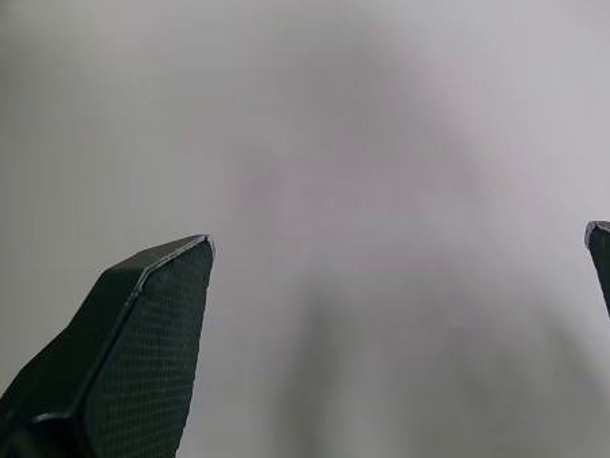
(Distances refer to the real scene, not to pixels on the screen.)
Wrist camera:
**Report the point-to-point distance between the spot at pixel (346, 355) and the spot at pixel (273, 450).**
approximately 1.3 inches

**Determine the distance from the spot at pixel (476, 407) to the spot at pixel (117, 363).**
approximately 4.3 inches

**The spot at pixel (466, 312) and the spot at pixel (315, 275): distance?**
approximately 1.9 inches

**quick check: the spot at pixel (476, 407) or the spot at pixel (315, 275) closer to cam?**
the spot at pixel (476, 407)

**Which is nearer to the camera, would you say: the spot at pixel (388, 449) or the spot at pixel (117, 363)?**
the spot at pixel (117, 363)

